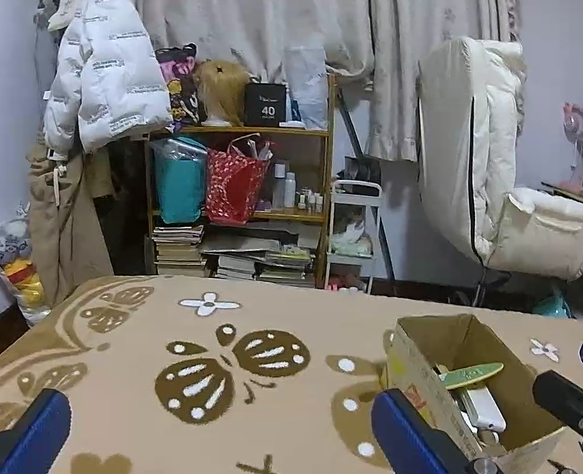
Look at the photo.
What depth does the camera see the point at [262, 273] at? I'd say 1.47 m.
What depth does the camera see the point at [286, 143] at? I'd say 1.44 m.
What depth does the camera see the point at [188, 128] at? I'd say 1.25 m.
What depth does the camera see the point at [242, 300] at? I'd say 0.69 m.
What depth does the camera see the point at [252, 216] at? I'd say 1.34 m.
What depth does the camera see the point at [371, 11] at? I'd say 1.30 m.
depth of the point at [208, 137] The point at [208, 137] sits about 1.29 m away.
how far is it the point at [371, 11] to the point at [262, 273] My estimate is 1.25 m.
